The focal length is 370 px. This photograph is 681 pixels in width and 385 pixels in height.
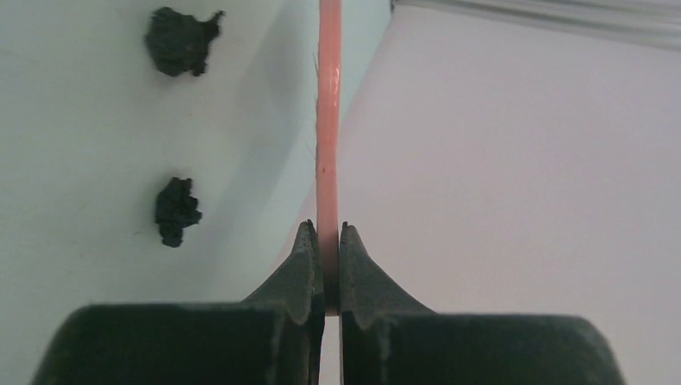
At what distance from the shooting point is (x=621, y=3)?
430 millimetres

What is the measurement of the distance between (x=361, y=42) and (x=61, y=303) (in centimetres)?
38.4

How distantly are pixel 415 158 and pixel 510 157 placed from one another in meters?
0.104

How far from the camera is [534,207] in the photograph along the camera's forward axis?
39.1 centimetres

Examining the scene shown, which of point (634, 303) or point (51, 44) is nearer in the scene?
point (51, 44)

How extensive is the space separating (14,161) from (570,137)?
47.0 cm

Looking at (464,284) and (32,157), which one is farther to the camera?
(464,284)

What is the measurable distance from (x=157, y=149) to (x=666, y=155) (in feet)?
1.569

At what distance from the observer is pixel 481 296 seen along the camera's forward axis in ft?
1.210

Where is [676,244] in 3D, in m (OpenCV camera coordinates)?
(0.321, 0.049, 0.356)

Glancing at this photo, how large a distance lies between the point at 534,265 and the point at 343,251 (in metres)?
0.327

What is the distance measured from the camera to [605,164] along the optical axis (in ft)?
1.291

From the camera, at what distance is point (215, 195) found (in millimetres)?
269

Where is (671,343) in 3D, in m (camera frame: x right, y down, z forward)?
(0.292, 0.133, 0.329)

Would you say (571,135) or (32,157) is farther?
(571,135)

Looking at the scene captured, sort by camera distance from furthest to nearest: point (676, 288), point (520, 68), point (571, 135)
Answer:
point (520, 68) → point (571, 135) → point (676, 288)

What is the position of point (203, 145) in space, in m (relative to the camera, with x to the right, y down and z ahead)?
(-0.090, -0.031, 0.240)

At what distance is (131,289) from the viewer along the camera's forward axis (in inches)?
8.74

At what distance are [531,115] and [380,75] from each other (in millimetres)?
187

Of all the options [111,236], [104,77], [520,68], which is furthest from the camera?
[520,68]

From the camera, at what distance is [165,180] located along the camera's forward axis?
219 millimetres

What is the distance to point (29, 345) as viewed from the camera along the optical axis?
17.3 centimetres

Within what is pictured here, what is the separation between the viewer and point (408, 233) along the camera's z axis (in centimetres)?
40.2
